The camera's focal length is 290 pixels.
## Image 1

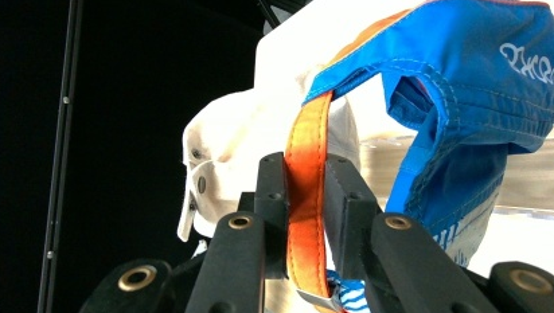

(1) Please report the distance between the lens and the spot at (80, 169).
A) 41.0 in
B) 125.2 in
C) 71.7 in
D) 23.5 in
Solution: A) 41.0 in
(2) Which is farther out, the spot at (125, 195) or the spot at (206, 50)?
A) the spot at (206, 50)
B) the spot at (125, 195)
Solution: A) the spot at (206, 50)
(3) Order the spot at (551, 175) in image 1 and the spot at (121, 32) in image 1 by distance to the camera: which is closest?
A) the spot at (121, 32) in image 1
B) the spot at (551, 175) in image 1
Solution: B) the spot at (551, 175) in image 1
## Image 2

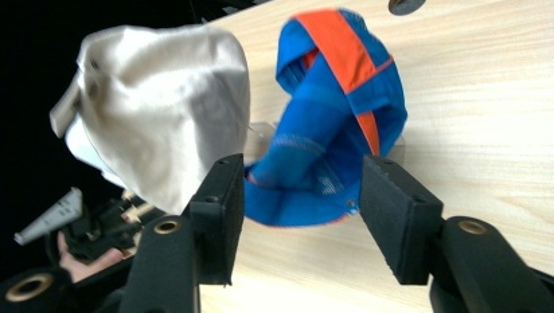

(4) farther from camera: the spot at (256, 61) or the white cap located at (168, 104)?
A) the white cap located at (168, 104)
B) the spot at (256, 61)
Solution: B) the spot at (256, 61)
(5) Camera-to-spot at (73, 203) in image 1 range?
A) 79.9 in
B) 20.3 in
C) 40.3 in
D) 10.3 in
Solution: C) 40.3 in
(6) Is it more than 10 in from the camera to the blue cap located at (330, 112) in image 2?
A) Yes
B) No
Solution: B) No
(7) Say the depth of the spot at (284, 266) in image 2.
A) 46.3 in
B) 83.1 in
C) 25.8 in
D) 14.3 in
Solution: D) 14.3 in
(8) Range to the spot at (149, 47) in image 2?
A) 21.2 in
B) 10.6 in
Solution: B) 10.6 in
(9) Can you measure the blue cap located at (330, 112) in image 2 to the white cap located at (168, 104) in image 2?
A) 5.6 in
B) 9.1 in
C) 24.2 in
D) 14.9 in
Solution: A) 5.6 in
